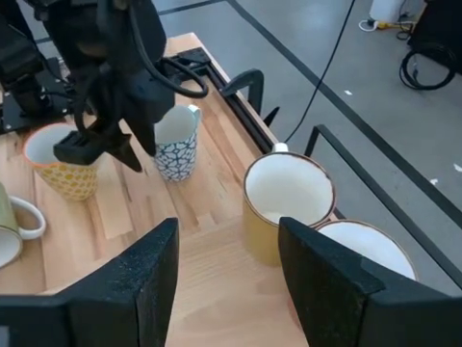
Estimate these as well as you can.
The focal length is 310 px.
Question: Need to align with the white handle at (x=28, y=234): what's my horizontal and vertical correction?
[1] 26.5 cm left / 18.6 cm up
[2] 26.5 cm left / 18.6 cm down
[3] 26.5 cm right / 18.6 cm down
[4] 26.5 cm right / 18.6 cm up
Answer: 2

Question: How far left/right must the TCP travel to sit in line with the tan-yellow mug at (x=289, y=191)?
[1] 7.9 cm left
[2] 7.9 cm right
Answer: 2

Question: Which direction and how far sideways to align the fingertips with the blue-patterned white mug at (x=176, y=129)?
[1] 5.0 cm right
[2] 5.0 cm left
Answer: 2

Question: Along the gripper's forward direction, how far do the fingertips have left to the blue-patterned white mug at (x=176, y=129)?
[1] 19.7 cm
[2] 37.4 cm
[3] 10.4 cm
Answer: 2

